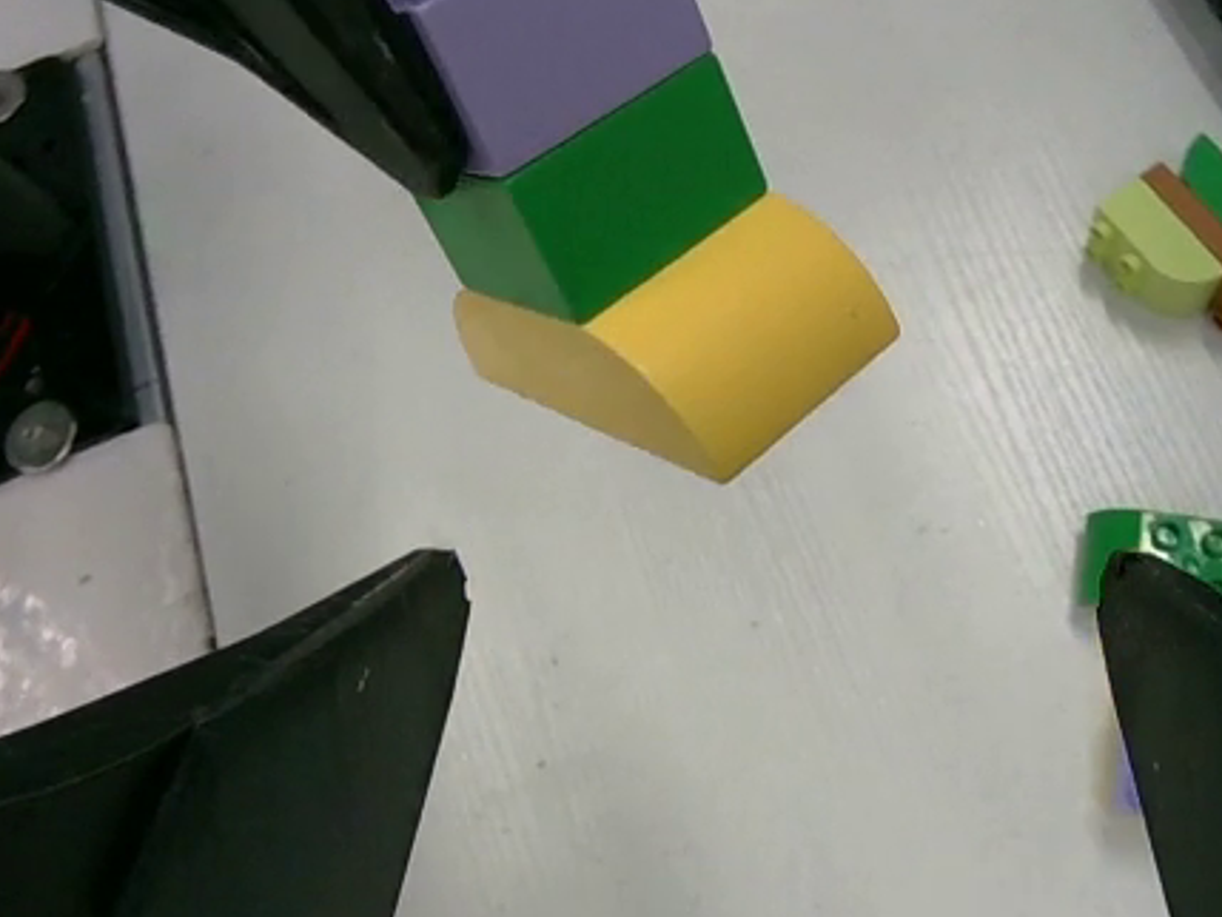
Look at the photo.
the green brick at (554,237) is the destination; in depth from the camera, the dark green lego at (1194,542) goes closer
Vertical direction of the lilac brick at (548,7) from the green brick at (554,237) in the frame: up
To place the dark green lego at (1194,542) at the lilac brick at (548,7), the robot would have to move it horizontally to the left in the image.
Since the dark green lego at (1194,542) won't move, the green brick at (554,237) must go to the right in the image to meet it.
